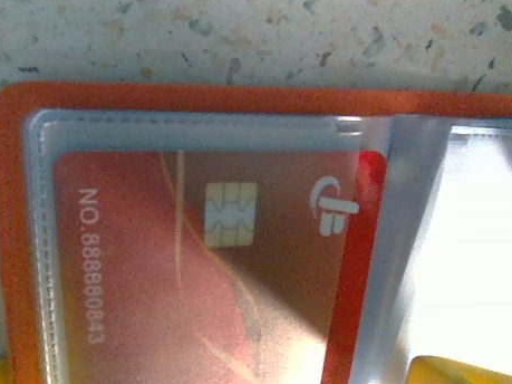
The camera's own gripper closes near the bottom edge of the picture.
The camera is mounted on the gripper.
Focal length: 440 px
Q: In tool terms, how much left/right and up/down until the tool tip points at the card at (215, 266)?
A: To point right at the card, I need to shift 0.0 centimetres to the right and 3.1 centimetres up.
